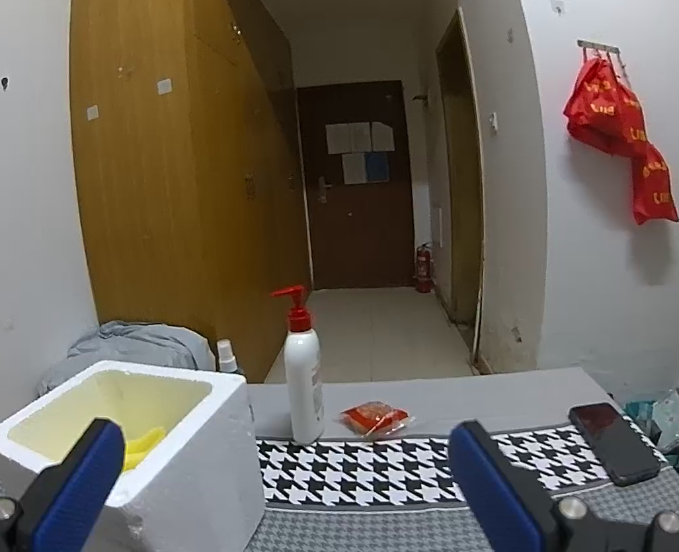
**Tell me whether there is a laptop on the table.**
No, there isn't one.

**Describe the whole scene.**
A table with a patterned cloth holds a white foam box with something yellow inside, a white bottle with a red pump, a small red packet and a dark phone. Behind it, a tiled hallway runs past tall wooden cabinets to a dark door with papers on it. Red bags hang on the wall to the right, and a fire extinguisher stands near the door.

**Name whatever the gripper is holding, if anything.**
Nothing; its jaws are open.

**Would you say the small spray bottle at pixel (227, 357) or the point at (465, 227) is farther from the camera? Use a full sentence.**
Of the two, the small spray bottle at pixel (227, 357) and the point at (465, 227), the farther is the point at (465, 227).

**farther from camera: the foam box at pixel (146, 493) or the small red packet at pixel (377, 418)? Use a full sentence.**
Given the foam box at pixel (146, 493) and the small red packet at pixel (377, 418), the farther one from the lens is the small red packet.

**If I'm looking through this camera, how far away is the white pump bottle at pixel (305, 381)? Use a full sentence.**
Relative to the camera, the white pump bottle at pixel (305, 381) sits at a depth of 18.2 in.

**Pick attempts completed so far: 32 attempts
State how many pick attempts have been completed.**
32 attempts have been completed so far.

